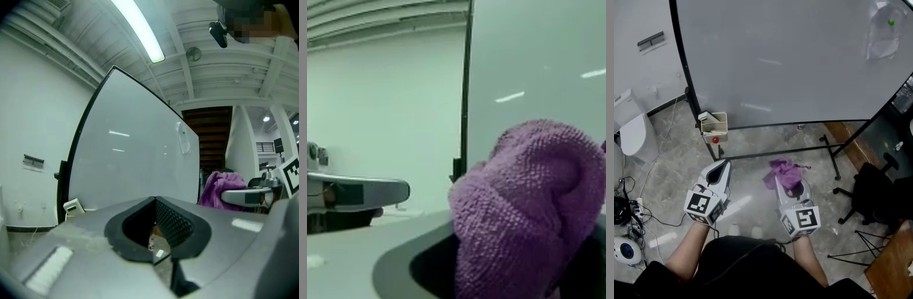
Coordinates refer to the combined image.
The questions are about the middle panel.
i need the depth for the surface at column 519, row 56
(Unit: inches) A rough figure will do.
The camera is 19 in from the surface at column 519, row 56.
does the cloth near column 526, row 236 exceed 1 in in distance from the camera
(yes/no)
Yes
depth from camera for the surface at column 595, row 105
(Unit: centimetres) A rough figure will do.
That's 37 cm.
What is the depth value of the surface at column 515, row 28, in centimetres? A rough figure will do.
Approximately 49 cm.
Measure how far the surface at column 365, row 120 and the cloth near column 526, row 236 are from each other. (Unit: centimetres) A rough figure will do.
Estimated: 245 cm.
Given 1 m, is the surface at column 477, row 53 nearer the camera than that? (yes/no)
Yes
